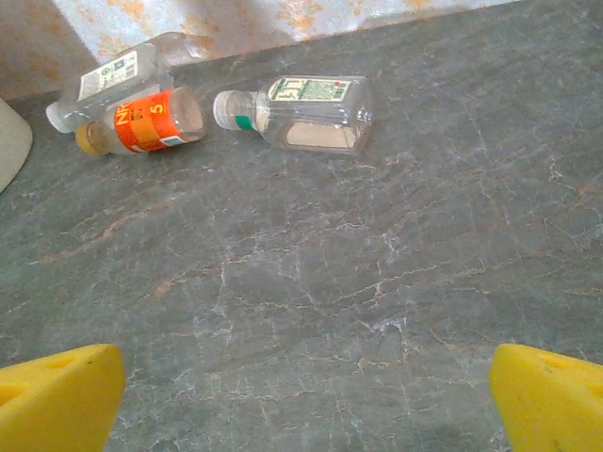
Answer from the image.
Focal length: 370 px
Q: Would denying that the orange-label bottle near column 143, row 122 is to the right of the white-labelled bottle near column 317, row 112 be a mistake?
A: no
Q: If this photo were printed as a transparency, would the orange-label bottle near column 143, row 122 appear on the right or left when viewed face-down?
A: right
